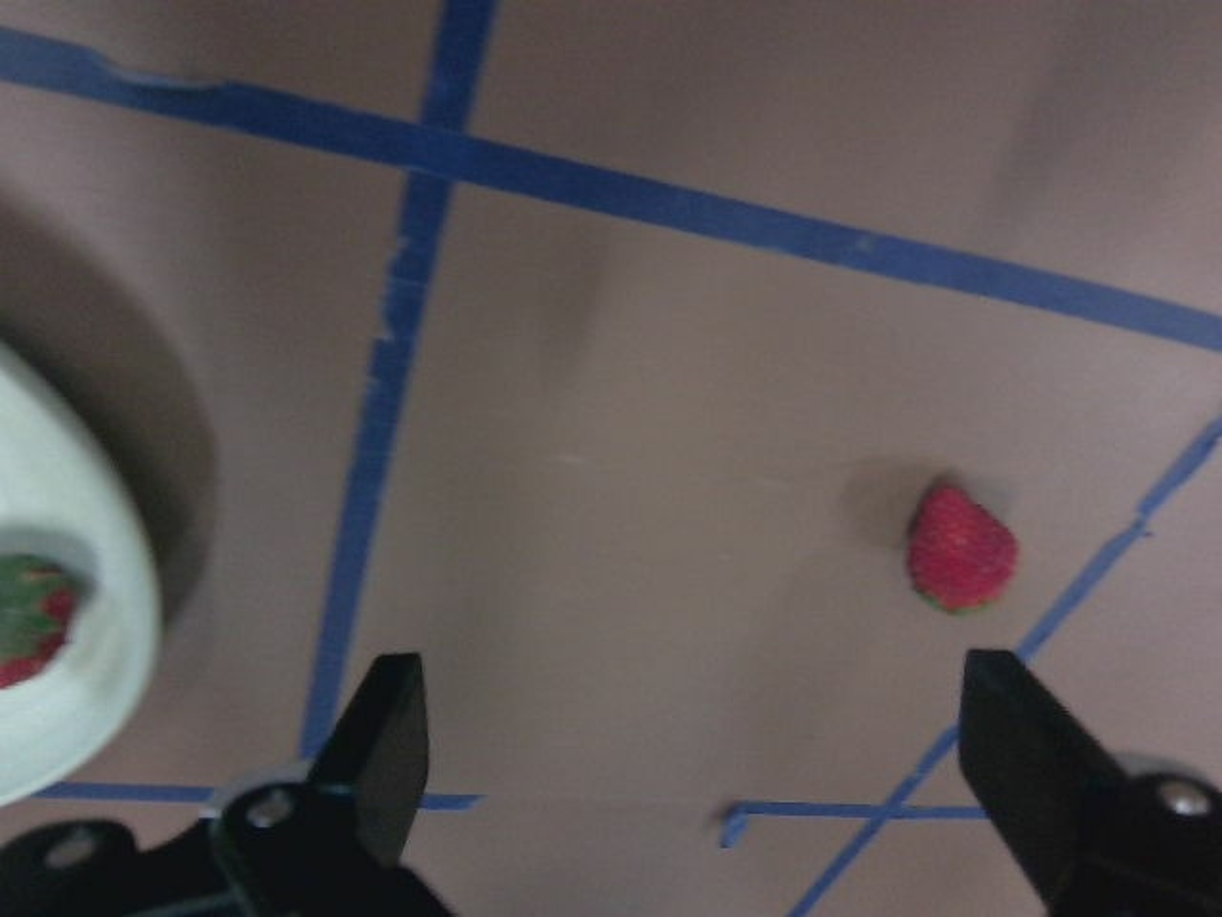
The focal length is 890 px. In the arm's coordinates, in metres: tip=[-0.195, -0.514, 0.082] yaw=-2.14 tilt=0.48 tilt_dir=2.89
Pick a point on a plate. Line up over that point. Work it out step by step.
Plate: at (65, 505)
Where the gripper would land: (621, 403)
Error right in the picture ≈ -0.133 m
Error up in the picture ≈ -0.004 m
Picture right, in the arm's axes = (cos(yaw), sin(yaw)) = (cos(-2.14), sin(-2.14)) = (-0.539, -0.842)
Picture up, in the arm's axes = (-sin(yaw), cos(yaw)) = (0.842, -0.539)
Move = error right · picture right + error up · picture up = -0.133 · (-0.539, -0.842) + (-0.004) · (0.842, -0.539) = (0.068, 0.114) m
New position = tip + move = (-0.195, -0.514) + (0.068, 0.114) = (-0.127, -0.400) m
Length of the move = √(0.068² + 0.114²) = 0.133 m
Lined up before the move (within 0.02 m)? 0.133 ≥ 0.02, so no
